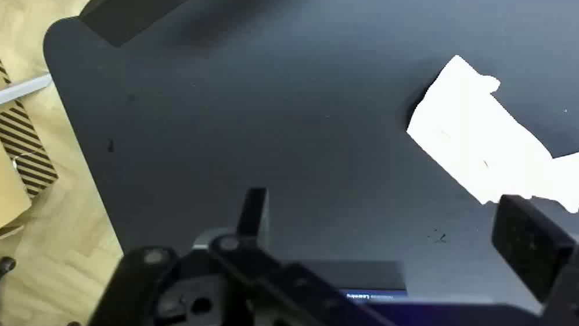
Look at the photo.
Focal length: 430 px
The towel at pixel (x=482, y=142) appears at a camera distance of 57 centimeters.
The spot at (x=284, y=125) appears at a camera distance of 61 centimeters.
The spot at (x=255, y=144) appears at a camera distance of 63 centimeters.
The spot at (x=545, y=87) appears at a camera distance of 54 centimeters.
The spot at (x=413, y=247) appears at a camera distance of 67 centimeters.
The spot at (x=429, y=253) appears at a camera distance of 67 centimeters.
